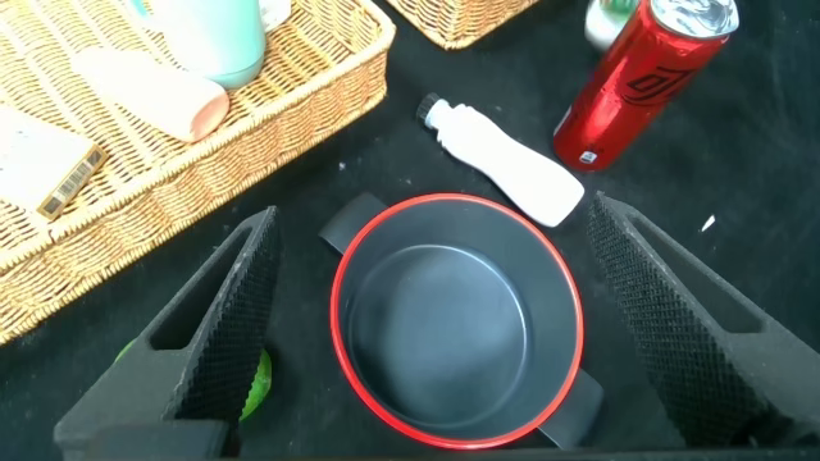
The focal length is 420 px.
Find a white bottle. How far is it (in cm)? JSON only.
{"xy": [533, 179], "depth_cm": 32.0}
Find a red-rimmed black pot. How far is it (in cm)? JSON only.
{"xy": [456, 319], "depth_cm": 30.0}
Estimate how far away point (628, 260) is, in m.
0.101
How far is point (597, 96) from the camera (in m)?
0.304
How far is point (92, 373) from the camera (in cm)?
26.1
